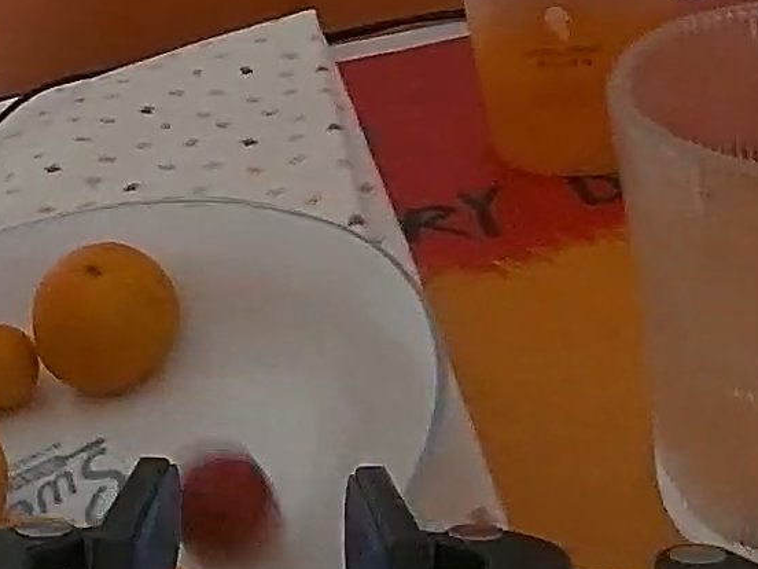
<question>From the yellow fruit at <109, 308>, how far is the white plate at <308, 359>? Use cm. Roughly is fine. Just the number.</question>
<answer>5</answer>
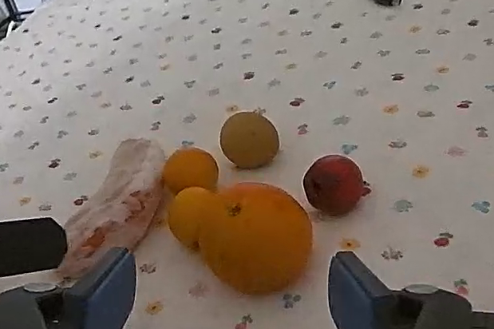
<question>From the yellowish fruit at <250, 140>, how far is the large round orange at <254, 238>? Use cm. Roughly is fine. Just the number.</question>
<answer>8</answer>
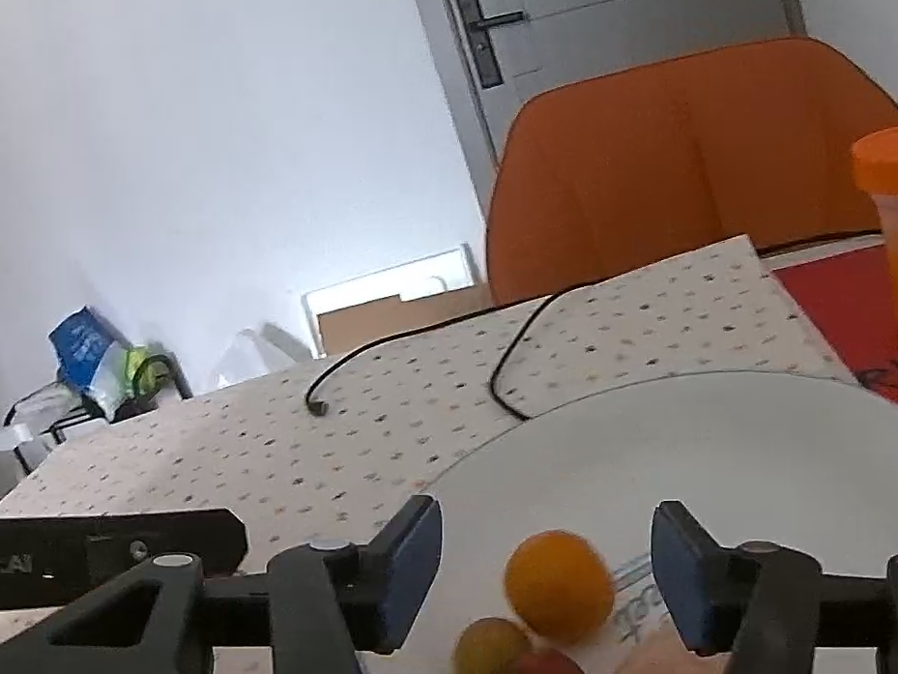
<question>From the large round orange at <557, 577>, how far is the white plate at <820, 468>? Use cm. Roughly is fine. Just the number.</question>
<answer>11</answer>
